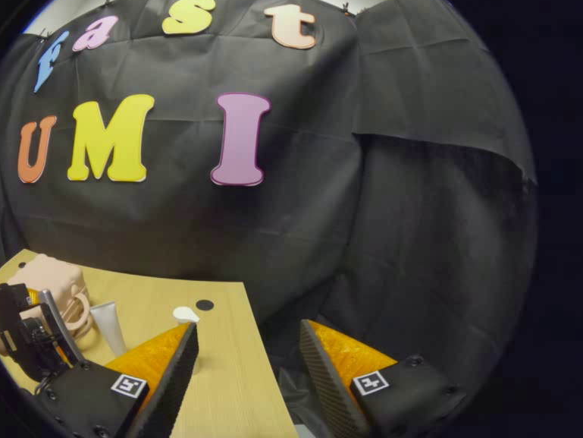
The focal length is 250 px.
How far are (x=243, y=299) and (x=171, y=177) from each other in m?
0.506

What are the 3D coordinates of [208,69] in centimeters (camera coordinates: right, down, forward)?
(-23.6, -55.5, 63.5)

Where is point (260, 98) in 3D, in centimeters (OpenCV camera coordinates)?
(-8.1, -43.9, 70.9)

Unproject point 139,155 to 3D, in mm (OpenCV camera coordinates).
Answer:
(-460, -239, 652)

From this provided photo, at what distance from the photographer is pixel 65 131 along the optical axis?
0.534m

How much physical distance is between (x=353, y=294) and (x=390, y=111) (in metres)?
0.734

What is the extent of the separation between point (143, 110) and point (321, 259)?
0.869 meters

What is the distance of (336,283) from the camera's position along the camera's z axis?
0.973 m

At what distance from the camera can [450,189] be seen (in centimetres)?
58.2

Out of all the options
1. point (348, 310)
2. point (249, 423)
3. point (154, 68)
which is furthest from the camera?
point (348, 310)

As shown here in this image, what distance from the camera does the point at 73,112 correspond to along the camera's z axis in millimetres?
525

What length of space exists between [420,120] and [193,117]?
67.7 centimetres

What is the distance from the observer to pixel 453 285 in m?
0.544

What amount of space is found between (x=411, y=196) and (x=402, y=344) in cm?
52.5

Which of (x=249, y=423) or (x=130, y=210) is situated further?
(x=130, y=210)

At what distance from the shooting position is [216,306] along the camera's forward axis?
2.278 ft

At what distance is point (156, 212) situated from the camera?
0.713 m

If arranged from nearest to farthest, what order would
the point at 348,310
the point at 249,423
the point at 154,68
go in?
the point at 249,423 < the point at 154,68 < the point at 348,310

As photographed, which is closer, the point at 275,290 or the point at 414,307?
the point at 414,307

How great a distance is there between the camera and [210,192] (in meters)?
0.752

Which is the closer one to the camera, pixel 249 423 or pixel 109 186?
pixel 249 423

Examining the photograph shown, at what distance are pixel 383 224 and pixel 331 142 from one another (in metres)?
0.361

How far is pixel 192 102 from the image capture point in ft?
2.145
